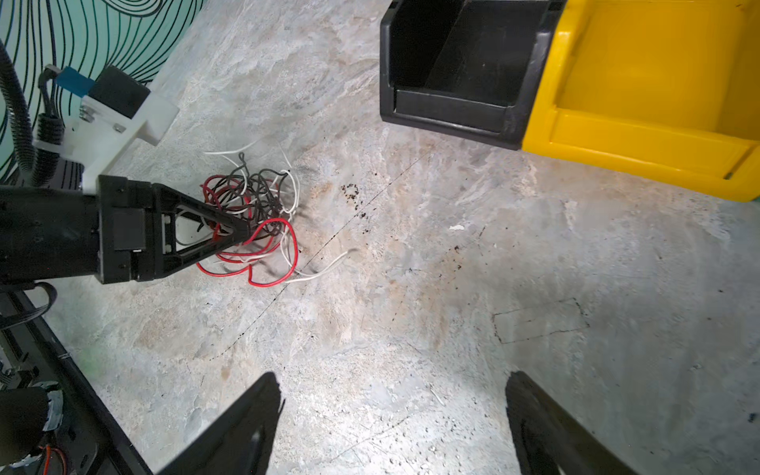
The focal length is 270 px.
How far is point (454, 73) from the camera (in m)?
0.261
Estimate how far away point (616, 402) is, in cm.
15.5
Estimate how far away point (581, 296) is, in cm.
17.6
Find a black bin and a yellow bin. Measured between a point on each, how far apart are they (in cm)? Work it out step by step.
Black bin: pixel (463, 53), depth ≈ 26.4 cm
Yellow bin: pixel (647, 104), depth ≈ 19.7 cm
Offset across the image ≈ 14.1 cm
Depth offset = 26.4 - 19.7 = 6.7 cm
Total distance = √(offset across the image² + depth offset²) = √(14.1² + 6.7²) = 15.6 cm
